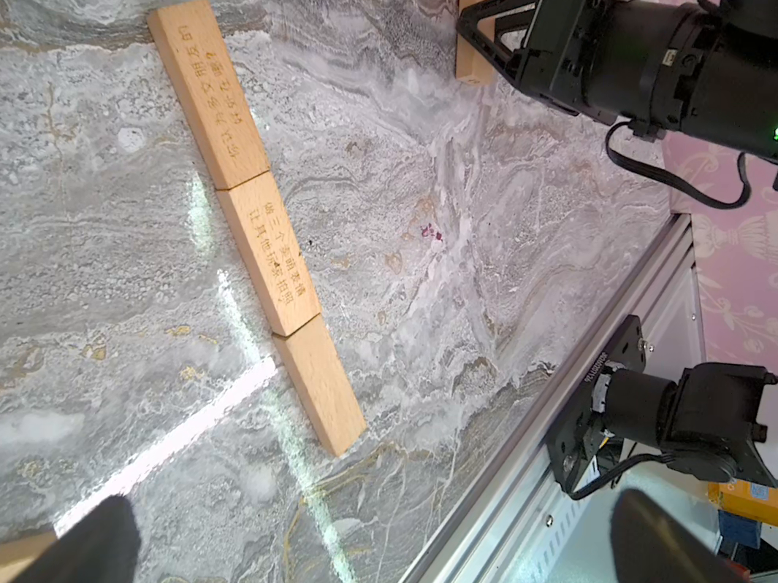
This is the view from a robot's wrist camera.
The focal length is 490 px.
To line up with the straight stem near column 256, row 230, the gripper must shift left.
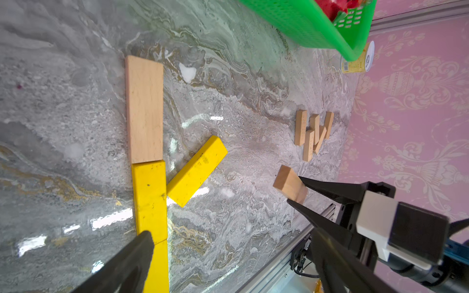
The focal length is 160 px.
To line up with the wooden stem block near column 144, row 109, the gripper must shift left.
